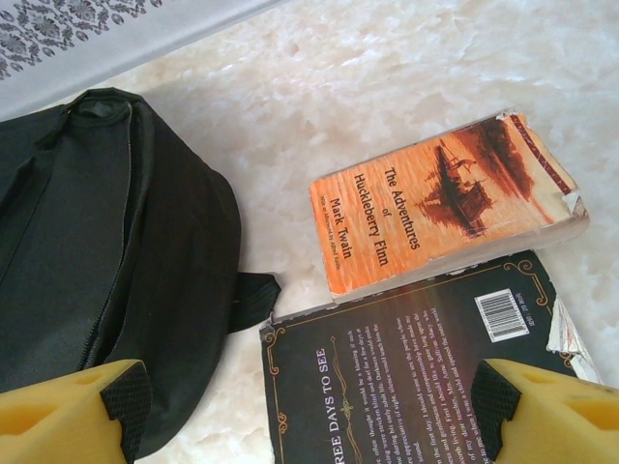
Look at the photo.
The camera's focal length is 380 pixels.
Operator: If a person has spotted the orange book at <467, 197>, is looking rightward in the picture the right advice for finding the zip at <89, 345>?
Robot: no
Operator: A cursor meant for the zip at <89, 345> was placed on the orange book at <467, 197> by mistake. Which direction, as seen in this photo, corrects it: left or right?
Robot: left
